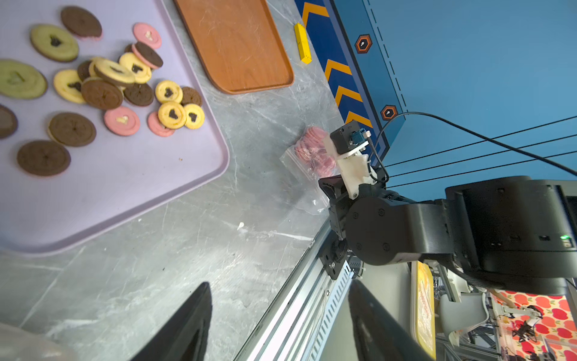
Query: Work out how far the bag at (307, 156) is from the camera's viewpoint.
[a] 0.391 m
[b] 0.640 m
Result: a
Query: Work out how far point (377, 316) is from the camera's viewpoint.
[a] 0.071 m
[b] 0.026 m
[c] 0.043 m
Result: a
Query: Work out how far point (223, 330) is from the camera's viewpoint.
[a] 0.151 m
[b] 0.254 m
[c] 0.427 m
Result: b
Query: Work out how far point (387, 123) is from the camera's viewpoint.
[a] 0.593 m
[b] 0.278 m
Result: a
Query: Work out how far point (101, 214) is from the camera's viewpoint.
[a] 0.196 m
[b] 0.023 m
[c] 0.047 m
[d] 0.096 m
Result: a
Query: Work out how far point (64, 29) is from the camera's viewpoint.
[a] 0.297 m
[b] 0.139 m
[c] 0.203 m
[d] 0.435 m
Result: c
